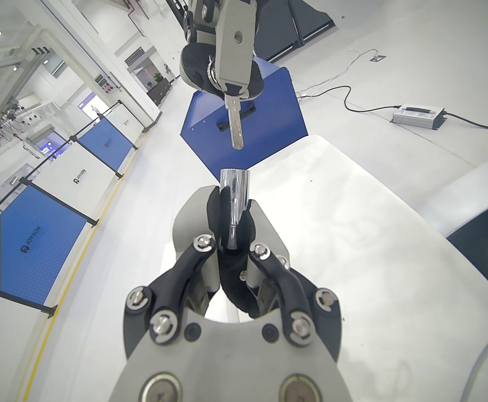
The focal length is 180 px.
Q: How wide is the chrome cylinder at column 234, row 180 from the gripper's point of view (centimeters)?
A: I'd say 1.6 cm.
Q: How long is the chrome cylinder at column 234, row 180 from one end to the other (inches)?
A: It's about 2.0 in long.
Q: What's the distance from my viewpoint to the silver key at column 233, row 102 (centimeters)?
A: The silver key at column 233, row 102 sits about 12.2 cm away.
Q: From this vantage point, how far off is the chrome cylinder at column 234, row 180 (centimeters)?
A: Approximately 11.9 cm.
